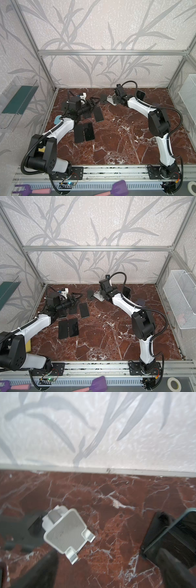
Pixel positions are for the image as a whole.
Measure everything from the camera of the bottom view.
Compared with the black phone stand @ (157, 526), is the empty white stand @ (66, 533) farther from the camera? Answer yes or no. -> no
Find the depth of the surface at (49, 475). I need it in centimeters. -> 36.2
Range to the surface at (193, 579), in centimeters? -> 5.7
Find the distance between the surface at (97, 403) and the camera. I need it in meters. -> 0.247
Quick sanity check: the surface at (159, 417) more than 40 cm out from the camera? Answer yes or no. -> no
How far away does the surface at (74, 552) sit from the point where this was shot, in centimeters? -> 24.1
